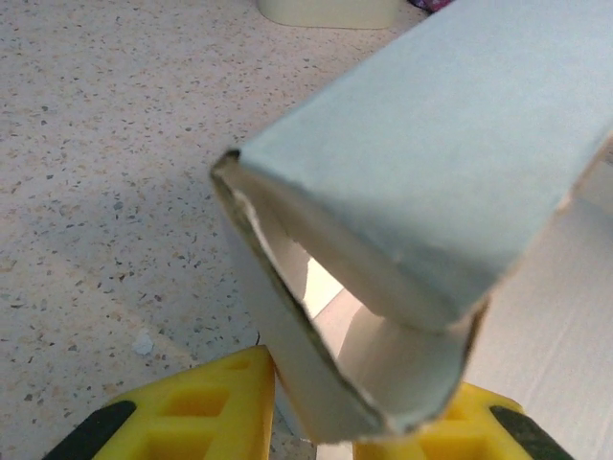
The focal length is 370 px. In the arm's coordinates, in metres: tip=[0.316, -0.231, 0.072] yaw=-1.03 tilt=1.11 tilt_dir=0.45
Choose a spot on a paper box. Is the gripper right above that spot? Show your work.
Paper box: pixel (403, 192)
Spot straight below the gripper: (311, 366)
Error right in the image ≈ 0.005 m
Error up in the image ≈ 0.010 m
Image right, in the arm's axes = (cos(yaw), sin(yaw)) = (cos(-1.03), sin(-1.03)) = (0.515, -0.857)
Image up, in the arm's axes = (-sin(yaw), cos(yaw)) = (0.857, 0.515)
Move = error right * image right + error up * image up = 0.005 * (0.515, -0.857) + 0.010 * (0.857, 0.515) = (0.011, 0.001) m
Target = tip + move = (0.316, -0.231) + (0.011, 0.001) = (0.327, -0.230) m
Distance to move = sqrt(0.011^2 + 0.001^2) = 0.011 m
Lined up (within 0.02 m)? 0.011 < 0.02, so yes
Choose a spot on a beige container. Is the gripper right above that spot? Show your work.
Beige container: pixel (305, 13)
Spot straight below the gripper: (311, 366)
Error right in the image ≈ 0.001 m
Error up in the image ≈ 0.278 m
Image right, in the arm's axes = (cos(yaw), sin(yaw)) = (cos(-1.03), sin(-1.03)) = (0.515, -0.857)
Image up, in the arm's axes = (-sin(yaw), cos(yaw)) = (0.857, 0.515)
Move = error right * image right + error up * image up = 0.001 * (0.515, -0.857) + 0.278 * (0.857, 0.515) = (0.239, 0.142) m
Target = tip + move = (0.316, -0.231) + (0.239, 0.142) = (0.555, -0.089) m
Distance to move = sqrt(0.239^2 + 0.142^2) = 0.278 m
Lined up (within 0.02 m)? 0.278 >= 0.02, so no
